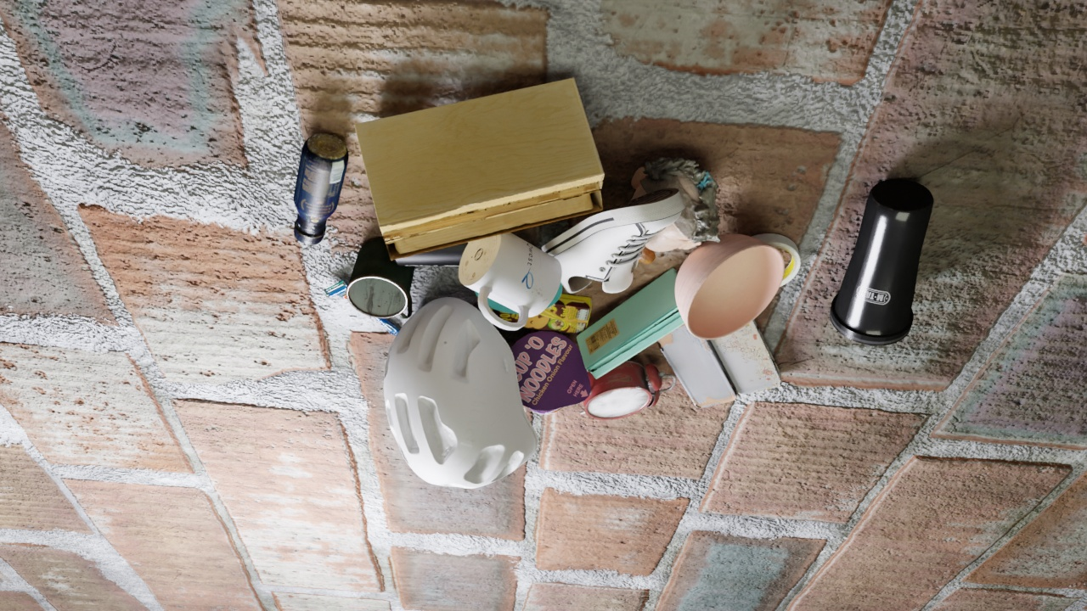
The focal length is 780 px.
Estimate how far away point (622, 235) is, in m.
0.907
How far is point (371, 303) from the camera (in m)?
1.172
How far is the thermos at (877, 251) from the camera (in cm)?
101.1
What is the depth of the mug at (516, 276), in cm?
94.7
